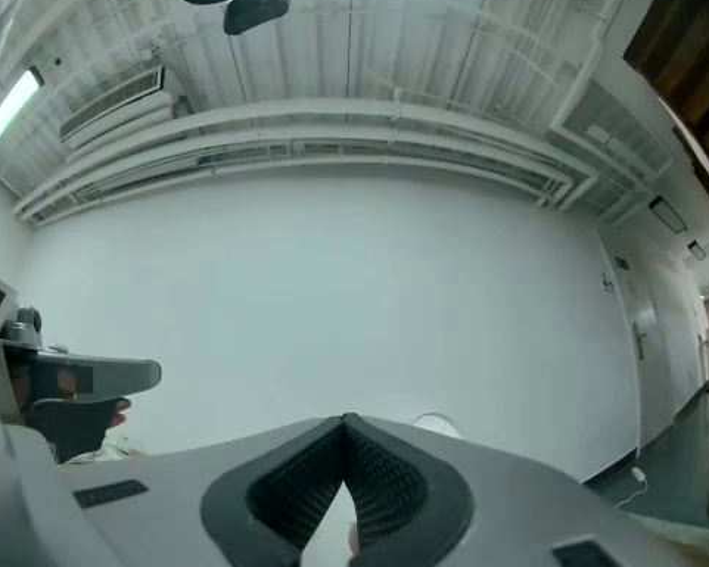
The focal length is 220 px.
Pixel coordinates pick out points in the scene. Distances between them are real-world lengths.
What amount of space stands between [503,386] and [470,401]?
0.210 meters

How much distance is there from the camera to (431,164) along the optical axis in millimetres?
1421

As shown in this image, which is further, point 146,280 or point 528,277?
point 528,277

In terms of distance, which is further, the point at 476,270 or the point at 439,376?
the point at 476,270

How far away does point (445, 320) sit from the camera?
1.083 m

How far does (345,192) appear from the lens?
4.711ft

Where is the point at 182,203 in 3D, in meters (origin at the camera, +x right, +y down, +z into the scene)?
(-1.240, -0.612, 1.335)

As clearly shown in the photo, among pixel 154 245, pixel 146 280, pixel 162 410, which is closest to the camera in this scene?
pixel 162 410

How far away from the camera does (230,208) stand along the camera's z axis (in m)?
1.325

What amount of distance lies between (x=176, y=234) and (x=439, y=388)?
1790mm

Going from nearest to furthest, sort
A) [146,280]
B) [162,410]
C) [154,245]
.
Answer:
[162,410]
[146,280]
[154,245]

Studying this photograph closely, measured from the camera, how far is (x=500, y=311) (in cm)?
113.0

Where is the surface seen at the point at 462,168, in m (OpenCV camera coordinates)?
(0.761, -0.823, 1.434)

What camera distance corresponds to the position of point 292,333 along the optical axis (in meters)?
0.997

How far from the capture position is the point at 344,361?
3.146ft

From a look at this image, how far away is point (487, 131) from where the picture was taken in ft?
3.858

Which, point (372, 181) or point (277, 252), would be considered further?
point (372, 181)

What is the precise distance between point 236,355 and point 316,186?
1165mm

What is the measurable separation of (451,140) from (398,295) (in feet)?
3.518

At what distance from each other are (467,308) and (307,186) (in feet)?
4.121

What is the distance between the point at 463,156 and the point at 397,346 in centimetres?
152.2

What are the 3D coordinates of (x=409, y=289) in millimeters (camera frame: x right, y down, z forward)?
(284, 29, 1145)

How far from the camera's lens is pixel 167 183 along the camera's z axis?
130.3 centimetres
